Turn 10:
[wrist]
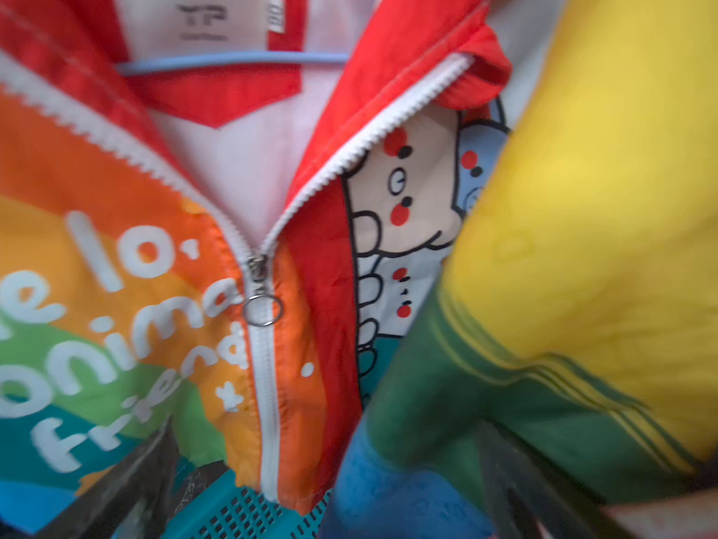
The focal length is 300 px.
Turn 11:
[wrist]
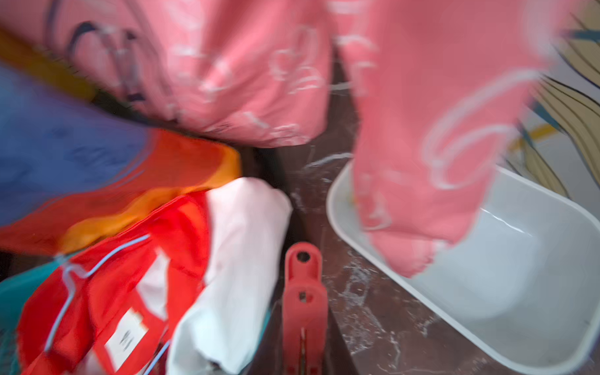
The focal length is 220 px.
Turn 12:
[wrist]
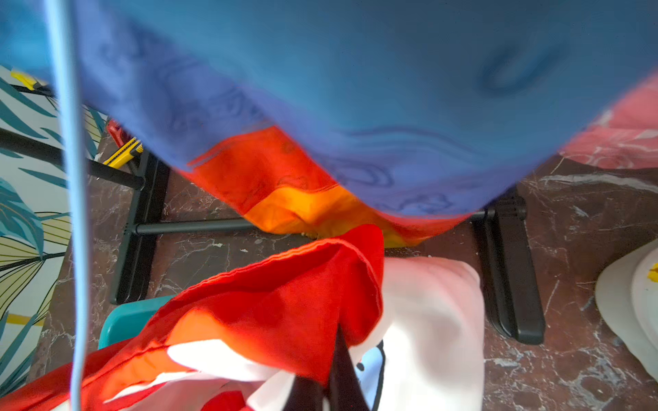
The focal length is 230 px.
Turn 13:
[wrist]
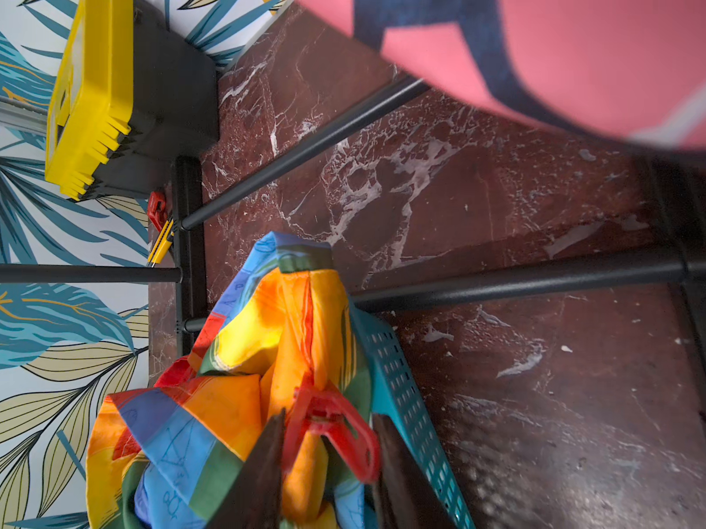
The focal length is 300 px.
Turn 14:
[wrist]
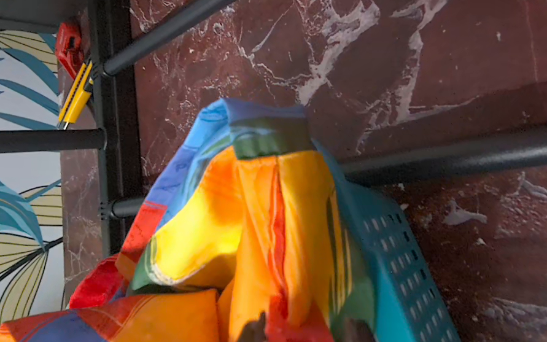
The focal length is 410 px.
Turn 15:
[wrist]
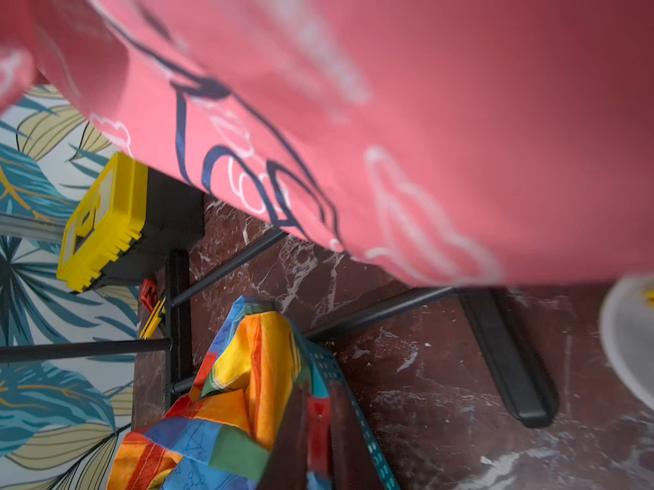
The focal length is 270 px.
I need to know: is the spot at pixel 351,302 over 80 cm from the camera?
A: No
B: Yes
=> A
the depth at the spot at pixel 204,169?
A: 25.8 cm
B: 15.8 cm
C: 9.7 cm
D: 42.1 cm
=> B
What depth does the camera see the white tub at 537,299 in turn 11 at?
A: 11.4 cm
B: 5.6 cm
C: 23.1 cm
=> C
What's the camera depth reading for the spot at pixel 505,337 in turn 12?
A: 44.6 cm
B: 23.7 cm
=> B
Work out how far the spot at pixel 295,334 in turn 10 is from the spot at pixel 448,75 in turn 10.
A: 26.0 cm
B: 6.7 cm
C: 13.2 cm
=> C
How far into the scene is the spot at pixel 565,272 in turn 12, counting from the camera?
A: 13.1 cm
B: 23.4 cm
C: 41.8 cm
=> B
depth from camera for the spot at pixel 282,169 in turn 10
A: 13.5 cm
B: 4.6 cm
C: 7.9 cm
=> A
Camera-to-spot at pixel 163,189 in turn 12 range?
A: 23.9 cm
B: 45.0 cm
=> B
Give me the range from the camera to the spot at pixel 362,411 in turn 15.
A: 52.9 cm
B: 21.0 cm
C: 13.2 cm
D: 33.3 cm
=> D
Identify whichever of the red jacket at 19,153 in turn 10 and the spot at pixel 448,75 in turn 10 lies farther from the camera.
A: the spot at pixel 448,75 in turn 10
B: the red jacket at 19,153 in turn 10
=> A
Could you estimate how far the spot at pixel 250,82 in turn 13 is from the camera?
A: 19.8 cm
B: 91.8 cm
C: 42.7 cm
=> C
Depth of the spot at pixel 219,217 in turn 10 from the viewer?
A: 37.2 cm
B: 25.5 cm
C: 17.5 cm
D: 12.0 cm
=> D
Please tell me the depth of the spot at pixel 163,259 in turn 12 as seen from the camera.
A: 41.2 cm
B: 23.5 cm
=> A
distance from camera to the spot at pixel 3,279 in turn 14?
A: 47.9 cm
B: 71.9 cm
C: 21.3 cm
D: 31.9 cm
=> B
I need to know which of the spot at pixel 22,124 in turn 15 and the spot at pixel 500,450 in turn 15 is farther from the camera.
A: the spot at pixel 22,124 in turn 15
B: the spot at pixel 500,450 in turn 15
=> A
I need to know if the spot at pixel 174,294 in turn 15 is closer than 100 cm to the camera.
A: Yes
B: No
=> A
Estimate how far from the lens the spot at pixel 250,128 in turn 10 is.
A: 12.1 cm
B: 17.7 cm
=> A
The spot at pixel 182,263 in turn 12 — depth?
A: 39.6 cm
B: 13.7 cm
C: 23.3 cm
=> A
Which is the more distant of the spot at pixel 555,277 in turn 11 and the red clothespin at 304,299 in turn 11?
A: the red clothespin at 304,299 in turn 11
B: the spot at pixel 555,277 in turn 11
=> B
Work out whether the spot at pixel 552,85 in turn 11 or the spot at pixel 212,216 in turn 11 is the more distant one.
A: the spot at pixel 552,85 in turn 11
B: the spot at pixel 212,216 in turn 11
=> A
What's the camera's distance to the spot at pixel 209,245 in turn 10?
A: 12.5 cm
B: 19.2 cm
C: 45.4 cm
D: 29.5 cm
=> A
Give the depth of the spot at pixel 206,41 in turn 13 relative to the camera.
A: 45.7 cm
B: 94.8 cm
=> A
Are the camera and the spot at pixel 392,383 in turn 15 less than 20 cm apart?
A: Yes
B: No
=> B
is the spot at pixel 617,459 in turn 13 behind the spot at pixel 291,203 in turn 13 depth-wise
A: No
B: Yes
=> A
